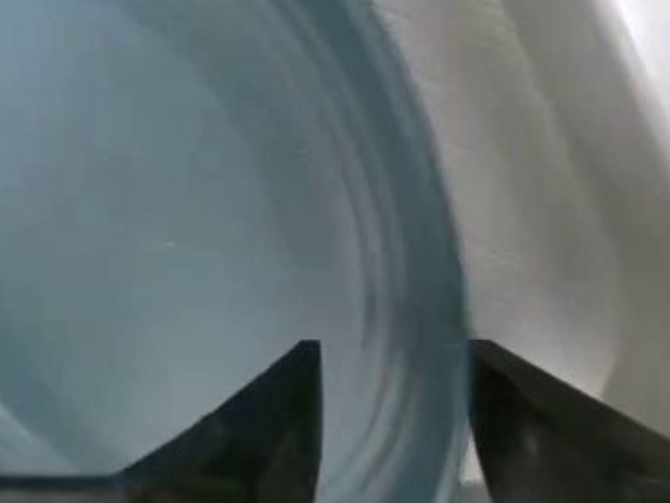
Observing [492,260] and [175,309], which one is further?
[175,309]

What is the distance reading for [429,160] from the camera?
107mm

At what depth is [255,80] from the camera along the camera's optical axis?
0.115 meters

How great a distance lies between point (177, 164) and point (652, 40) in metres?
0.093

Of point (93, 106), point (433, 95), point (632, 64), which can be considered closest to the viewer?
point (632, 64)

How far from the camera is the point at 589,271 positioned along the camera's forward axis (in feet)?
0.331

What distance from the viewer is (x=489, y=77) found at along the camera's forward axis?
9.7 cm

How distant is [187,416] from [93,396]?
0.031m

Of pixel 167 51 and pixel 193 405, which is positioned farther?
pixel 193 405

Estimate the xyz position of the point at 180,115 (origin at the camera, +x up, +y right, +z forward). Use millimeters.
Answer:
(28, -32, 124)

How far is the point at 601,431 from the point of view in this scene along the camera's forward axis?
0.227ft

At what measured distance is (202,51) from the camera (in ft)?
0.385

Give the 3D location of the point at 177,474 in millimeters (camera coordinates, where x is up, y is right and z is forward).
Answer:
(-22, -16, 58)

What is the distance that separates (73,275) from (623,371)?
128 millimetres

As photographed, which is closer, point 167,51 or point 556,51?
point 556,51

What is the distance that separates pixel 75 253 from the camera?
0.148 meters

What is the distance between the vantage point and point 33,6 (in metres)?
0.128

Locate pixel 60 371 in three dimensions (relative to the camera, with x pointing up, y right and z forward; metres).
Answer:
(-0.033, -0.076, 0.162)

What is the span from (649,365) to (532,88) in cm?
4.9

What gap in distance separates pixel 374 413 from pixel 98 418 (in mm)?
83

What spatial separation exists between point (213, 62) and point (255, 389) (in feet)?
0.221

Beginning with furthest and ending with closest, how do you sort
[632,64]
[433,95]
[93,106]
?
[93,106]
[433,95]
[632,64]

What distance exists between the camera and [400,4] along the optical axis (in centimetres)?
9.9
